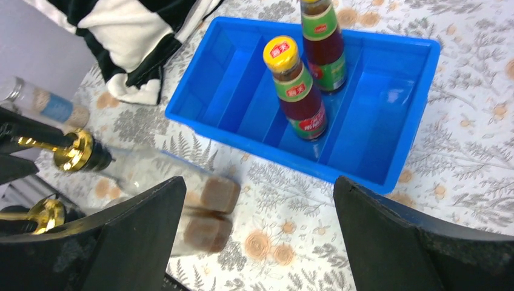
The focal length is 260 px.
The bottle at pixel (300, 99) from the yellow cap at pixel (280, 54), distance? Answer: roughly 66 millimeters
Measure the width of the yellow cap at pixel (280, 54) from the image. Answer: roughly 33 millimeters
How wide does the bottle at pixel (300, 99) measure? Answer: roughly 41 millimeters
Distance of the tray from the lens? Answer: roughly 390 millimeters
